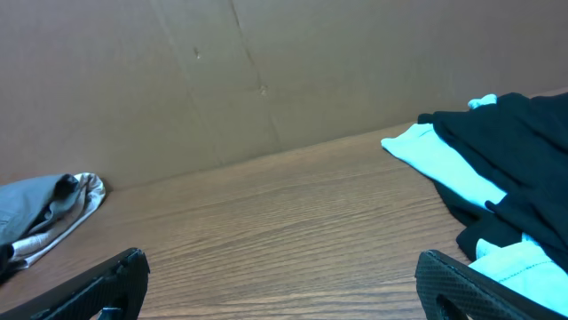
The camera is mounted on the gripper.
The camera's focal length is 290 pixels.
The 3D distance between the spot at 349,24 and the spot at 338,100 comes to 145 mm.
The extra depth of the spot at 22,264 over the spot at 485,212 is 231 mm.
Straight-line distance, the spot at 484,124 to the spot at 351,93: 242 mm.
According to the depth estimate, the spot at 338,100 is 605 mm from the camera.
